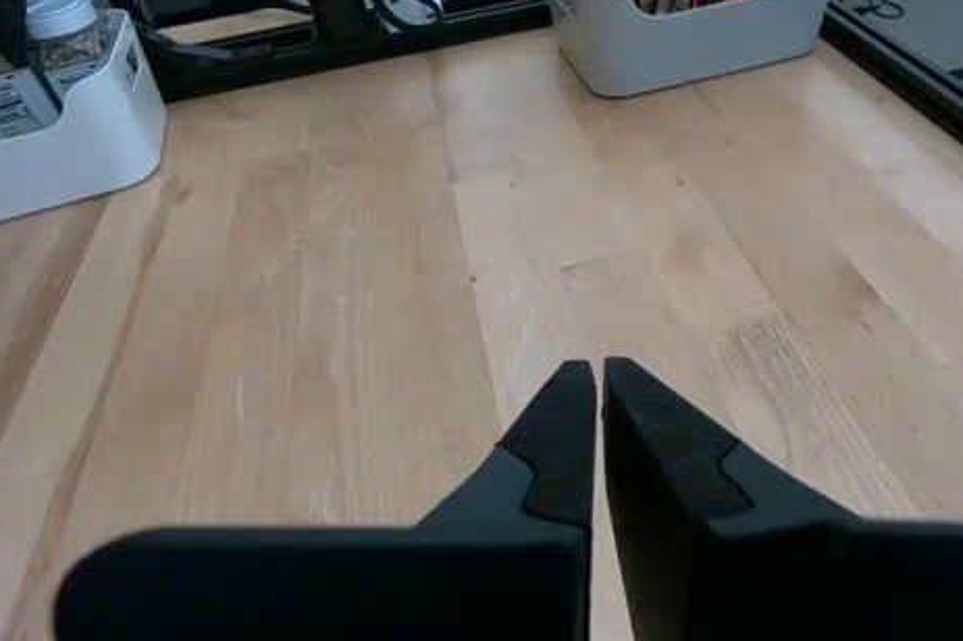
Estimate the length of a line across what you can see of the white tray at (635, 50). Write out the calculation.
Physical span ~ 19.6 cm
Edge pixels: (551, 15), (823, 9)
Span in pixels = sqrt((823 - 551)**2 + (15 - 9)**2) = 272 px
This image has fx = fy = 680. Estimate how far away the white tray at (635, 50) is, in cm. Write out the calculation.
Distance from the camera = focal length * physical span / span in pixels = 680 * 19.6 / 272 = 49.0 cm
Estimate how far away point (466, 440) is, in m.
0.286
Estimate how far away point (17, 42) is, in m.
0.407
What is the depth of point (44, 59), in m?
0.432
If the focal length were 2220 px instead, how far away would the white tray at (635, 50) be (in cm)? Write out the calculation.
Distance from the camera = focal length * physical span / span in pixels = 2220 * 19.6 / 272 = 160.0 cm
